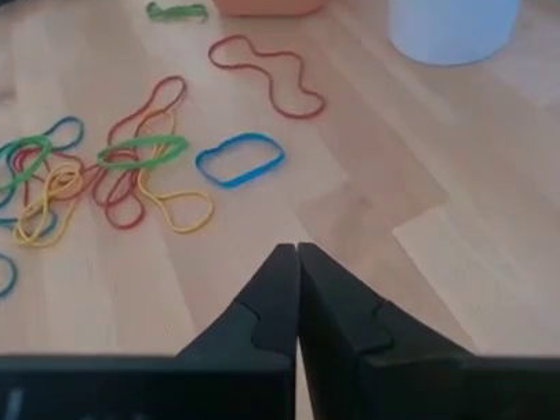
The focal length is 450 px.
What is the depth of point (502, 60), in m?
0.347
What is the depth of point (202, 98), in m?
0.401
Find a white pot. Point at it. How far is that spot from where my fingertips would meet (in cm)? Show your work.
Where the fingertips would meet: pixel (292, 271), depth ~ 10.9 cm
White pot: pixel (451, 11), depth ~ 32.0 cm
Ahead = object depth - fingertip depth = 32.0 - 10.9 = 21.1 cm
Right of the fingertips ~ 13.6 cm
Down from the fingertips ~ -15.0 cm
Total distance = sqrt(ahead**2 + right**2 + down**2) = sqrt(21.1**2 + 13.6**2 + (-15.0)**2) = 29.2 cm
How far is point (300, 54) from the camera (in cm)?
40.3
